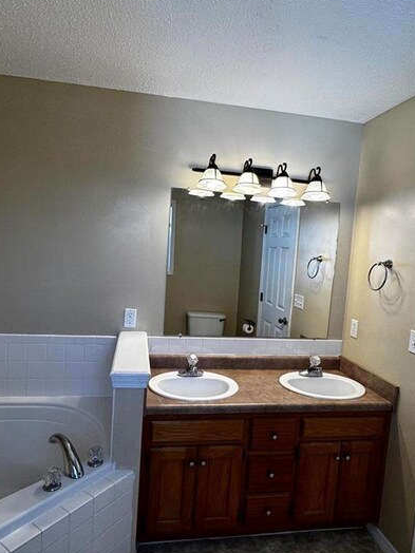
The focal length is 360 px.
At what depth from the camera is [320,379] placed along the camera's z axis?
7.44 ft

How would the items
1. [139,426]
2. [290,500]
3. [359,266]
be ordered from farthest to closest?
1. [359,266]
2. [290,500]
3. [139,426]

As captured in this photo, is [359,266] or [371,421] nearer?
[371,421]

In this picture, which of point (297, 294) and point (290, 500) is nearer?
point (290, 500)

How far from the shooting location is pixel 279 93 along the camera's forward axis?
2.04m

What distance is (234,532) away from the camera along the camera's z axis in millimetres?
1915

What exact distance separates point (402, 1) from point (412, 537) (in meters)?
2.30

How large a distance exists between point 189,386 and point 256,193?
1.23 meters

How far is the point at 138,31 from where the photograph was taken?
60.3 inches

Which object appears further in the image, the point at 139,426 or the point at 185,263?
the point at 185,263

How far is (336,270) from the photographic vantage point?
8.06ft

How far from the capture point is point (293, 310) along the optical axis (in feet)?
7.94

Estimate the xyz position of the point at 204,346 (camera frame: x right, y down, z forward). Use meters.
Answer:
(-0.02, 0.45, 2.33)

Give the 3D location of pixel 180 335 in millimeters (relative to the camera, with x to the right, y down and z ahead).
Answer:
(-177, 372, 2295)

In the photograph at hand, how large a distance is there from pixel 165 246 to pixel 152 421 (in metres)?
1.02

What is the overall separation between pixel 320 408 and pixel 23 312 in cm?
175

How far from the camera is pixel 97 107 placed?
211cm

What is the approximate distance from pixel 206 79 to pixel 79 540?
7.03 ft

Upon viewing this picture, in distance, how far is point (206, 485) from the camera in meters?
1.84

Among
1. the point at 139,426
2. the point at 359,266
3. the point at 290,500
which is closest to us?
the point at 139,426

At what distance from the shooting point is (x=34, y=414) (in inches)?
80.0

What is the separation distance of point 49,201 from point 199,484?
5.75 feet

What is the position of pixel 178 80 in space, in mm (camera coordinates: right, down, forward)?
(-155, -1041, 1956)
